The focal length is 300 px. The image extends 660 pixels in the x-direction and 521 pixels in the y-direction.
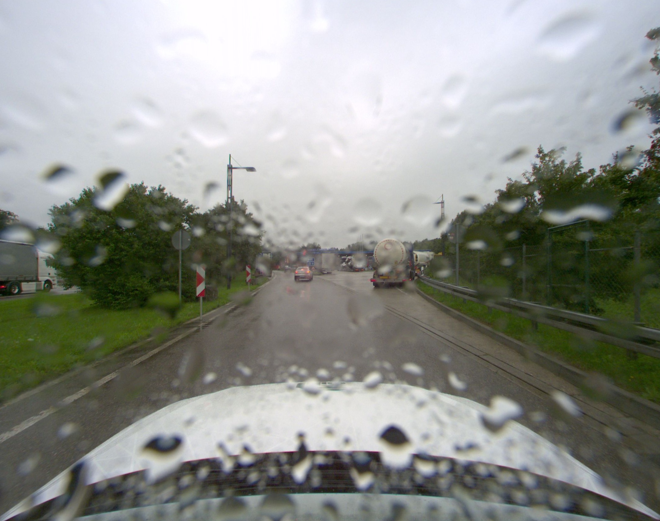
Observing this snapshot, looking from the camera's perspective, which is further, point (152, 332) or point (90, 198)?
point (90, 198)

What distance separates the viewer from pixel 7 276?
20982mm

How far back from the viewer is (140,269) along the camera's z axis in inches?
455

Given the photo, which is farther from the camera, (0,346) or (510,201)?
(510,201)

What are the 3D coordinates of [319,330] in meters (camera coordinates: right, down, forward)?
(-0.27, 1.65, 7.17)

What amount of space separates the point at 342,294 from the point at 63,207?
12.4 m

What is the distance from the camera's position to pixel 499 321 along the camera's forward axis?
708 centimetres

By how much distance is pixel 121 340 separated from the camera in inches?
228

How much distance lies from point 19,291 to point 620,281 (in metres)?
40.0

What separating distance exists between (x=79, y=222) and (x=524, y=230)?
23079 millimetres

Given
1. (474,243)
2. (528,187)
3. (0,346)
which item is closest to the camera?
(0,346)

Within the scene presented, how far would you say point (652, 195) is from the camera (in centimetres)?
779

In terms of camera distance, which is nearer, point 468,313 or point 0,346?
point 0,346

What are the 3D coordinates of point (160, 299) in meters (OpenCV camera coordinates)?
(-7.18, 1.63, 12.33)

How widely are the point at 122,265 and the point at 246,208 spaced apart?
29.5m

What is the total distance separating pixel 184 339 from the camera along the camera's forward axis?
332 inches

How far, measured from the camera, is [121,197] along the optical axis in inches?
449

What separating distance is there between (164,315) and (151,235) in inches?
168

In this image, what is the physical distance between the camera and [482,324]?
6821mm

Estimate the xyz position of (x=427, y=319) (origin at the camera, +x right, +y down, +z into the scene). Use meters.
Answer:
(2.67, 1.61, 8.43)

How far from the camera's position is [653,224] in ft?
22.0

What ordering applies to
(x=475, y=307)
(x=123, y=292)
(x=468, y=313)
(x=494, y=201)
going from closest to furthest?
(x=468, y=313)
(x=475, y=307)
(x=123, y=292)
(x=494, y=201)

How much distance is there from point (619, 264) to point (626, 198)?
1052cm
